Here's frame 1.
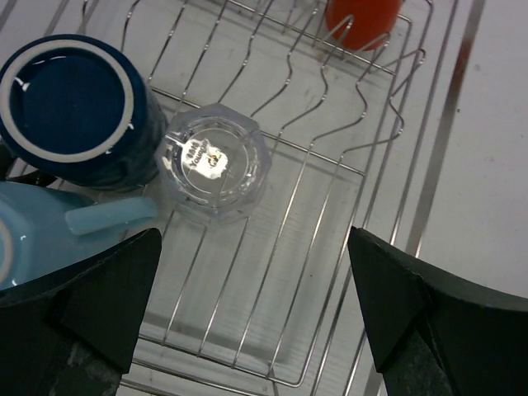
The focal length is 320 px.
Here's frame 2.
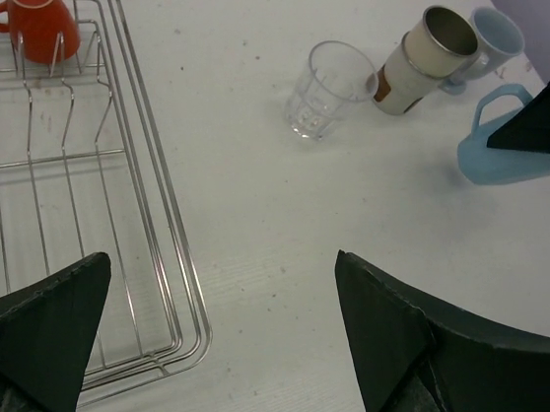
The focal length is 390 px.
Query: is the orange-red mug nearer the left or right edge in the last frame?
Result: Left
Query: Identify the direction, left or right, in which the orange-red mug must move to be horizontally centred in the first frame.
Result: Left
